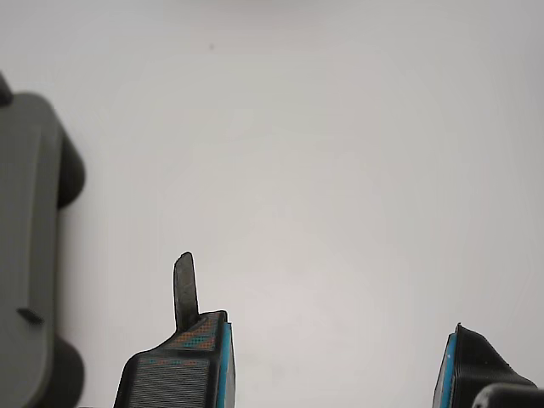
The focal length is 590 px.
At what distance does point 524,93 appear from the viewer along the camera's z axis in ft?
1.124

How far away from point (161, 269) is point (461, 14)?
10.43 inches

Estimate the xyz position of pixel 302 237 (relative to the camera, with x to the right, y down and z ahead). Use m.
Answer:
(0.011, 0.010, 0.305)

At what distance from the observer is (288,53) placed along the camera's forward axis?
357 millimetres

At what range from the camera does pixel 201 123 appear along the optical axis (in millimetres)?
337

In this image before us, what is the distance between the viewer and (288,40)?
362mm

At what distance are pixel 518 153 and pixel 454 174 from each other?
0.154 feet

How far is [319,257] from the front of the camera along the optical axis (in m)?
0.300

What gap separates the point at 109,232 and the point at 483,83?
9.63 inches

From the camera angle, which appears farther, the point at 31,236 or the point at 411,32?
the point at 411,32

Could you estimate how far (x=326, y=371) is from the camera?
0.901ft

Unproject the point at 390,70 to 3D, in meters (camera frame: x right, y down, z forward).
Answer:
(0.068, -0.091, 0.350)

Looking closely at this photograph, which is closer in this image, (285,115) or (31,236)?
(31,236)

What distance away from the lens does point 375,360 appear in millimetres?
276

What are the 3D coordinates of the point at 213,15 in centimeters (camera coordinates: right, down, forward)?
(-4.6, -13.6, 37.3)

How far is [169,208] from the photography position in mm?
314

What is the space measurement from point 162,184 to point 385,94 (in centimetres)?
14.1

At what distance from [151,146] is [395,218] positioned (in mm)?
144

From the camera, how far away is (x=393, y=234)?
30.4cm

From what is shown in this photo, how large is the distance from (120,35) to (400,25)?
190 mm
